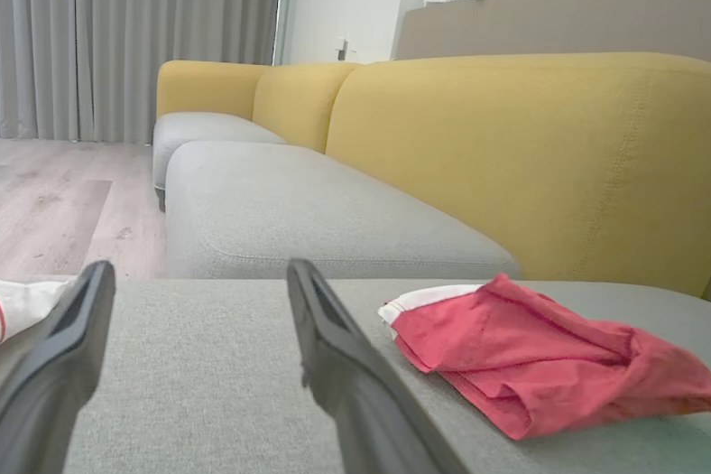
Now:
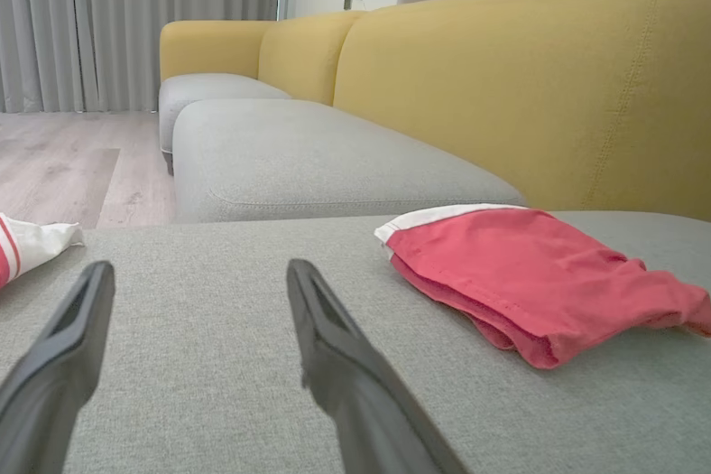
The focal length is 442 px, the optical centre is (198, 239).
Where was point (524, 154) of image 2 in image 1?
[516, 218]
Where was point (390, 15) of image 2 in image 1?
[384, 70]
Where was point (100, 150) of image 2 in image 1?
[92, 181]
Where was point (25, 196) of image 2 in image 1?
[13, 225]
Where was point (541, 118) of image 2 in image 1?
[533, 184]
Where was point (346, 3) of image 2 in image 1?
[340, 54]
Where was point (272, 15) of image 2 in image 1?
[267, 60]
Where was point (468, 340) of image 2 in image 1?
[476, 440]
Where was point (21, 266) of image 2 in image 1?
[5, 333]
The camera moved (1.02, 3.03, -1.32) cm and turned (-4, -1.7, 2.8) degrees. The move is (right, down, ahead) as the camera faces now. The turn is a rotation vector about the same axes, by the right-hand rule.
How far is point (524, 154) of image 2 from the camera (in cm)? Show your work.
Match in image 1: (516, 218)
Lens distortion: small
With the camera's turn undone = (516, 218) rotated by (4, 1.7, -2.8) degrees = (536, 170)
Parallax in y = 170 - 154 = 16 px
Pixels from centre = 170 - 239 = -69 px
Depth = (focal length * move down - pixels from centre * move ahead) / parallax = (442 * 3.03 - (-69) * (-1.32)) / 16 = (1339.26 - 91.08) / 16 = 1248.18 / 16 = 78.0 cm
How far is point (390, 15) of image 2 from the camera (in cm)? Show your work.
Match in image 1: (384, 70)
Lens distortion: small
With the camera's turn undone = (384, 70) rotated by (4, 1.7, -2.8) degrees = (396, 21)
Parallax in x = 396 - 390 = 6 px, too small to triangulate
Depth ~ 130.9 cm
